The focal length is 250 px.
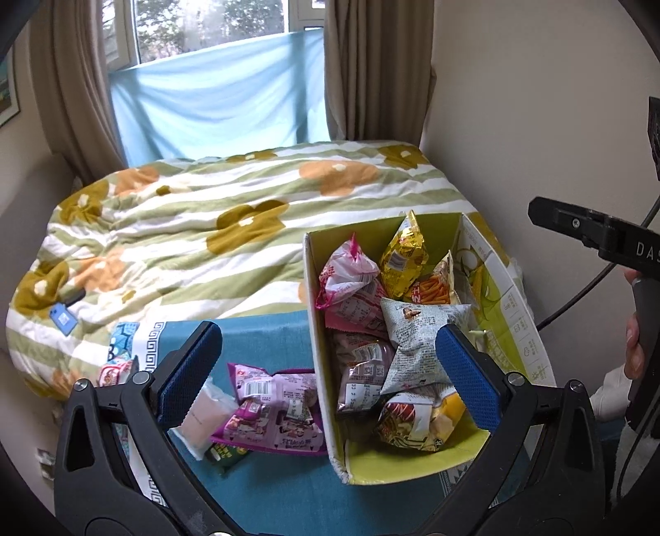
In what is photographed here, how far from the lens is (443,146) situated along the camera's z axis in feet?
3.602

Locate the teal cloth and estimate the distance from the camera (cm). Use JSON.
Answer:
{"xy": [264, 329], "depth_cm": 39.6}

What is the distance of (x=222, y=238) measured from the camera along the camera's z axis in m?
0.782

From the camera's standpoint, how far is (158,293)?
0.649m

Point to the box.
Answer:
[318,337]

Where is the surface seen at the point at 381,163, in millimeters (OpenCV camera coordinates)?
(231, -406, 1070)

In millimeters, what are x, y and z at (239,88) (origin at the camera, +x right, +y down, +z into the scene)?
(-472, -867, 1062)

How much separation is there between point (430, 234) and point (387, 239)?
0.076 metres

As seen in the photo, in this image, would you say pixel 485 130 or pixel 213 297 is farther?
pixel 485 130

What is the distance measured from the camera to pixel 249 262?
0.700 metres

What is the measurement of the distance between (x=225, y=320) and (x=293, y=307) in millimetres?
210

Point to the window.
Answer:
[206,29]

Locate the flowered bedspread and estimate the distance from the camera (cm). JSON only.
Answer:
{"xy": [231, 231], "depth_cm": 80.2}

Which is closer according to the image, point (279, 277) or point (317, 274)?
point (317, 274)

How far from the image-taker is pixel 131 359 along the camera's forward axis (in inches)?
12.30

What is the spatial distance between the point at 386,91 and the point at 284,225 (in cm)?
93.6

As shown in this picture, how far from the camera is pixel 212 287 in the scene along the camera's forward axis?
2.146 ft

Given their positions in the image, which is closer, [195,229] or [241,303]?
[241,303]

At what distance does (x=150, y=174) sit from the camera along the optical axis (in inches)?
39.59

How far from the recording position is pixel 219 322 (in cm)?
41.2

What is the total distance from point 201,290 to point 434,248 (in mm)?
605
